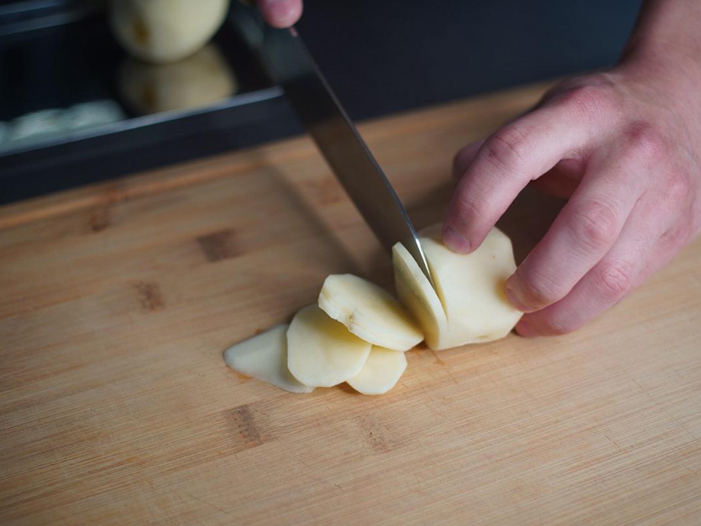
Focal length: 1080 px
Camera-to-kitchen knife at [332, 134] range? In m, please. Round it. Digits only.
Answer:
0.56
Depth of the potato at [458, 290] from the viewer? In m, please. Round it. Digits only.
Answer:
0.49
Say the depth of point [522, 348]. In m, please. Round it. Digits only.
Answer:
0.52
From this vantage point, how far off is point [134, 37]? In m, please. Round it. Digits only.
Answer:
0.66
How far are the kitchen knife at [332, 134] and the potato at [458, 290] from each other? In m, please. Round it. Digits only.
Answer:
0.12
